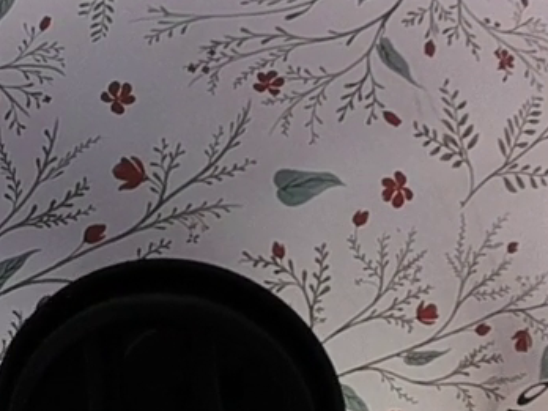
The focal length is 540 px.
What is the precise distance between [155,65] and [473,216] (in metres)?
0.175

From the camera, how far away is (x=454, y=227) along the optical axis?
0.834ft

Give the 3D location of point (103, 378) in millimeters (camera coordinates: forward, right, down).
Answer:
(111, -37, 39)

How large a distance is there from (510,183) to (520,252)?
3.6 cm

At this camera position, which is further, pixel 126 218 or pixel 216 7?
pixel 216 7

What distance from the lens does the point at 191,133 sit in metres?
0.250

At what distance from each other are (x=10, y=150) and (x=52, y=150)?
22mm

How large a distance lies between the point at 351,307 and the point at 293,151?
7.7cm

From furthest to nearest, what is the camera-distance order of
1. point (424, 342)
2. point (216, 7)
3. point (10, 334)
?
1. point (216, 7)
2. point (424, 342)
3. point (10, 334)

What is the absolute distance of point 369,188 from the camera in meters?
0.253

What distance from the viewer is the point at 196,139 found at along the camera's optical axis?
249 mm

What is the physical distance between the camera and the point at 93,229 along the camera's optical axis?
234mm

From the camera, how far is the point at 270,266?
0.240 meters

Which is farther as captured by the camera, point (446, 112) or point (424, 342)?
point (446, 112)

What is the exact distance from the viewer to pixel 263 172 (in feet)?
0.818

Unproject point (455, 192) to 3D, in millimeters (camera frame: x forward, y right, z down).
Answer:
(258, 91, -6)

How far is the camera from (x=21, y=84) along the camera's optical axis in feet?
0.806

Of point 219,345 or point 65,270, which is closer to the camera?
point 219,345

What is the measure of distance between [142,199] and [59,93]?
70 millimetres

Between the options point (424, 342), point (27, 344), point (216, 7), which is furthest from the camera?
point (216, 7)

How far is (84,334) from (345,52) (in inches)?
8.10

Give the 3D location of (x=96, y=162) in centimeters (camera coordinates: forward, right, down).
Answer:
(24.1, -8.3, -2.0)

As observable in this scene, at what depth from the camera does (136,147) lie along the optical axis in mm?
245
